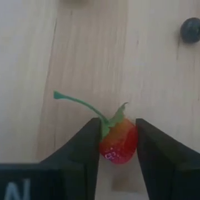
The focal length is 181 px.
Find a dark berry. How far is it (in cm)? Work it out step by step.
Position in the image: (193, 29)
Opposite edges: (185, 20), (198, 41)
Size in pixels = sqrt((198 - 185)^2 + (41 - 20)^2) = 25 px
True size ≈ 1.5 cm
Depth = focal length * true size / size in pixels = 181 * 1.5 / 25 = 10.9 cm
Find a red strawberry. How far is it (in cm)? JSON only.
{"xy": [118, 143], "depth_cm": 9.2}
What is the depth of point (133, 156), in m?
0.104
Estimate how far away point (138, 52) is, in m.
0.112
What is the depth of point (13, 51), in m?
0.106
